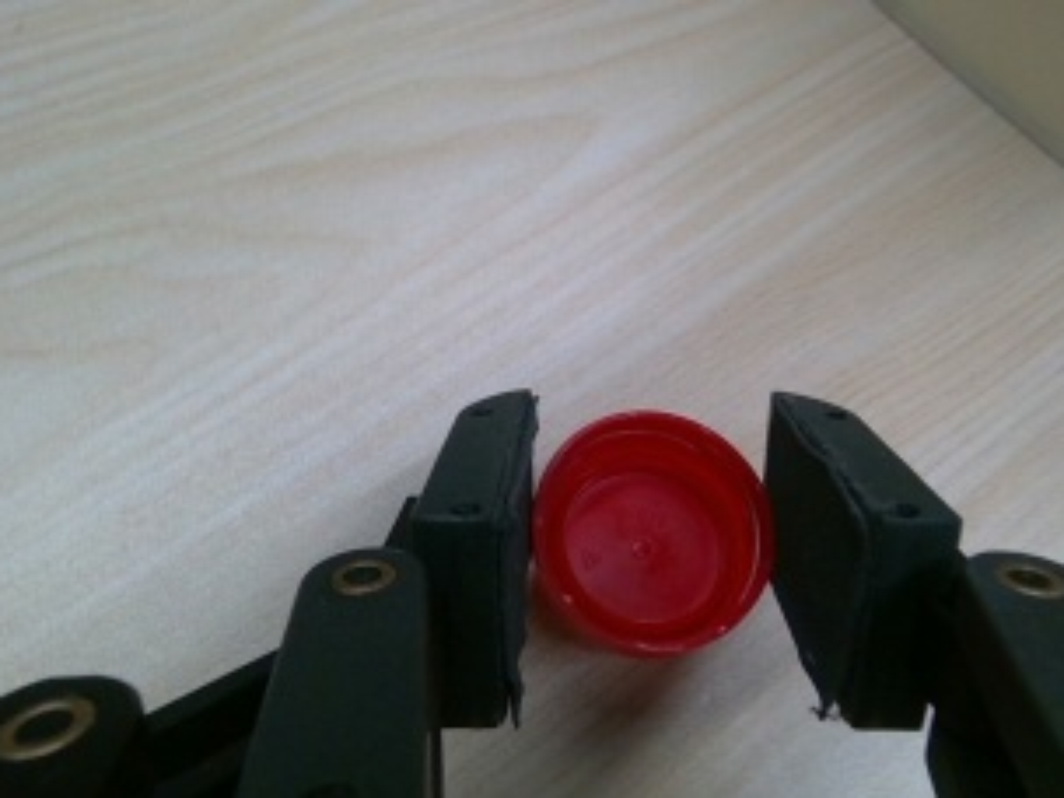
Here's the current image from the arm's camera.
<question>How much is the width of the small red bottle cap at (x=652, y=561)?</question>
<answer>28 millimeters.</answer>
